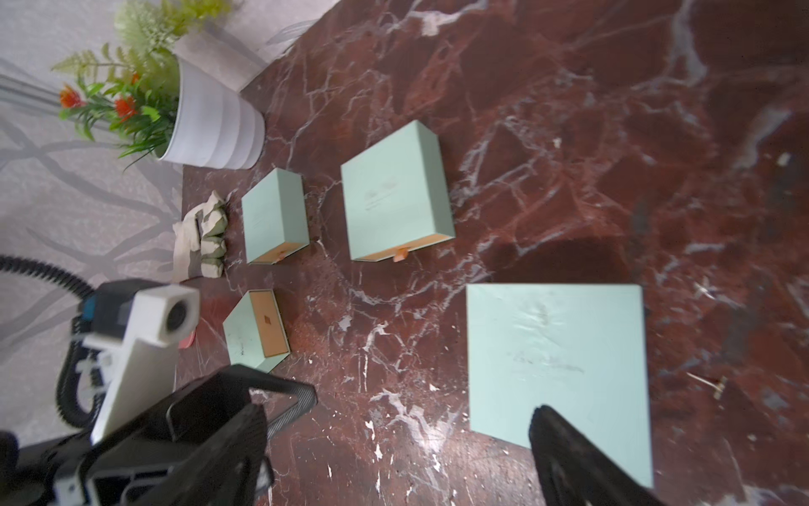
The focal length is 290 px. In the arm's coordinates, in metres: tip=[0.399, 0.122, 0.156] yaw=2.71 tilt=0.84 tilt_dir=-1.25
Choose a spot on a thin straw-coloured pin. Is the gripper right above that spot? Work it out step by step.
Thin straw-coloured pin: at (712, 384)
Spot straight below the gripper: (502, 355)
Offset right in the image ≈ 0.098 m
Offset up in the image ≈ -0.007 m
Image right, in the arm's axes = (cos(yaw), sin(yaw)) = (cos(2.71), sin(2.71)) = (-0.908, 0.418)
Image up, in the arm's axes = (-sin(yaw), cos(yaw)) = (-0.418, -0.908)
Move = offset right · image right + offset up · image up = 0.098 · (-0.908, 0.418) + (-0.007) · (-0.418, -0.908) = (-0.086, 0.047) m
New position = tip + move = (0.399, 0.122) + (-0.086, 0.047) = (0.313, 0.169) m
Distance to move = √((-0.086)² + 0.047²) = 0.098 m
Lined up (within 0.02 m)? 0.098 ≥ 0.02, so no
